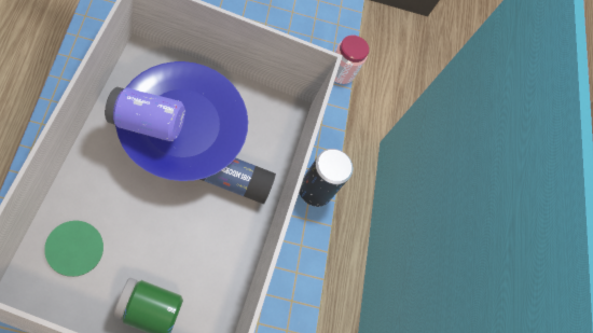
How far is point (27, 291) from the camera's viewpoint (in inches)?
37.41

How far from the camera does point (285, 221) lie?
93.5cm

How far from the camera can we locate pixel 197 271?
1.037 metres

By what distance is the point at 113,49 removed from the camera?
3.591ft

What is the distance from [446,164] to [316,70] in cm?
63.7

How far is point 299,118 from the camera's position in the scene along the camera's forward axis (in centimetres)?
121.2

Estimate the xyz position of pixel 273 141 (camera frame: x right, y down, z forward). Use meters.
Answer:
(-0.045, -0.048, 1.176)

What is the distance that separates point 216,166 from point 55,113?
0.919 feet

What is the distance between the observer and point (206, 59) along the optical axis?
120.1 centimetres

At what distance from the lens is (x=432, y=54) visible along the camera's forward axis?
2.512 metres

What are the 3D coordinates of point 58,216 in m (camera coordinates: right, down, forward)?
(-0.406, 0.085, 1.011)

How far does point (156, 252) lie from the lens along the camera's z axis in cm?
103.1

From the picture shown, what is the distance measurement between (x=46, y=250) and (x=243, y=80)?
0.497m

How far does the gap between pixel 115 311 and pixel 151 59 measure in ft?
1.662

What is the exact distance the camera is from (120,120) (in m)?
0.976

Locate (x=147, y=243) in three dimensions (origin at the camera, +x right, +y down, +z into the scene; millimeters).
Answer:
(-257, 132, 1033)
